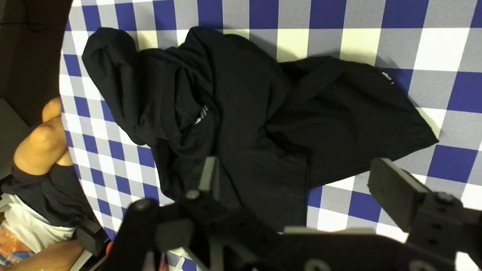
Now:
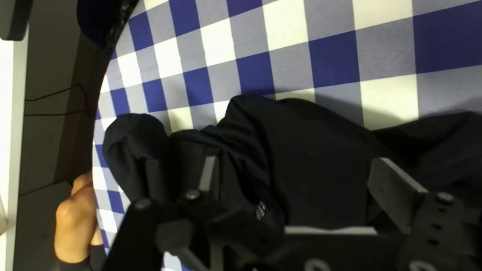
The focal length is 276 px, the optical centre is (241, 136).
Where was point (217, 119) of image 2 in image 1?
[178, 43]
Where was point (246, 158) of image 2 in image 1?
[197, 73]
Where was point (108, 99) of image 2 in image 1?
[80, 13]
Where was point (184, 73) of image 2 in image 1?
[154, 1]
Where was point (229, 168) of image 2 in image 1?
[184, 80]
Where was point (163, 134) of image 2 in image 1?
[134, 49]
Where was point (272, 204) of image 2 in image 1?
[212, 108]
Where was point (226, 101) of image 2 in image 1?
[186, 29]
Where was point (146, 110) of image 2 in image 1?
[117, 28]
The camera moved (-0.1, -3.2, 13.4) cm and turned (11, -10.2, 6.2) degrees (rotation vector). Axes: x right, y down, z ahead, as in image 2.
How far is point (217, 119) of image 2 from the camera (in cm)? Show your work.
Match in image 1: (178, 43)
Lens distortion: small
Corrected for the turn = (178, 43) rotated by (-11, 10.2, -6.2) degrees = (224, 105)
Parallax in y = 105 - 119 = -14 px
Pixels from centre = 105 - 136 = -31 px
Depth = (focal length · move down - pixels from centre · move ahead) / parallax = (276 · (-3.2) - (-31) · 13.4) / (-14) = (-883.2 - (-415.4)) / (-14) = -467.8 / (-14) = 33.4 cm
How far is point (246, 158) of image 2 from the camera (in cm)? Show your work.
Match in image 1: (197, 73)
Lens distortion: small
Corrected for the turn = (197, 73) rotated by (-11, 10.2, -6.2) degrees = (244, 130)
Parallax in y = 130 - 158 = -28 px
Pixels from centre = 130 - 136 = -6 px
Depth = (focal length · move down - pixels from centre · move ahead) / parallax = (276 · (-3.2) - (-6) · 13.4) / (-28) = (-883.2 - (-80.4)) / (-28) = -802.8 / (-28) = 28.7 cm
